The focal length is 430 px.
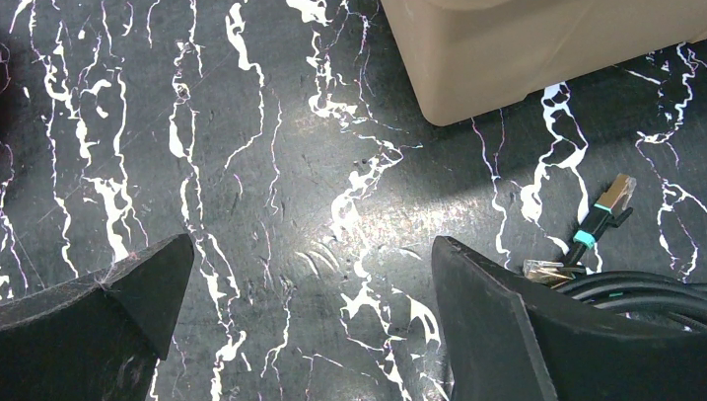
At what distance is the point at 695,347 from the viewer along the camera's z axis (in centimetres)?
4.6

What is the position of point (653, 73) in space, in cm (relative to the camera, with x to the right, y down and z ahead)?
(17.0, -7.2, 25.0)

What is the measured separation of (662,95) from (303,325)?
0.794 feet

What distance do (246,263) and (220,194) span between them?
0.048 meters

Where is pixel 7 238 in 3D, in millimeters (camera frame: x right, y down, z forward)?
(-242, 27, 283)

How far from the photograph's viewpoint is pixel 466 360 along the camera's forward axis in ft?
0.373

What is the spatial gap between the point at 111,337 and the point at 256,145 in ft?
0.630

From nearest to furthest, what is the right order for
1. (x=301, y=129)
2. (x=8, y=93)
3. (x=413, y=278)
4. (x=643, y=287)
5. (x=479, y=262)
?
(x=479, y=262)
(x=643, y=287)
(x=413, y=278)
(x=301, y=129)
(x=8, y=93)

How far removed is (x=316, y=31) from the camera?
0.924 feet

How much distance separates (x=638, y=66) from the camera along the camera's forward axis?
0.252 meters

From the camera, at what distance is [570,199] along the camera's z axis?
24.4 cm

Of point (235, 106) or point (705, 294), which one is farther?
point (235, 106)

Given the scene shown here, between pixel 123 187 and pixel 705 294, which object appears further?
pixel 123 187

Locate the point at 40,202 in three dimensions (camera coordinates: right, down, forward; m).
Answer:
(-0.219, 0.002, 0.285)

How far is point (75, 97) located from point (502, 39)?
292mm

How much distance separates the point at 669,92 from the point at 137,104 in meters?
0.331

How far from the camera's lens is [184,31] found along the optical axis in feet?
0.966

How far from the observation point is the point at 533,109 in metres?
0.255

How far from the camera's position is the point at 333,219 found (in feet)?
0.846

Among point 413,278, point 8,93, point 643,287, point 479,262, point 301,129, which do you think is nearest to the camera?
point 479,262

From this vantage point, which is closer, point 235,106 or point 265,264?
point 265,264

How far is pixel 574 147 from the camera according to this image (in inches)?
9.77

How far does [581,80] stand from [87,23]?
1.127 ft
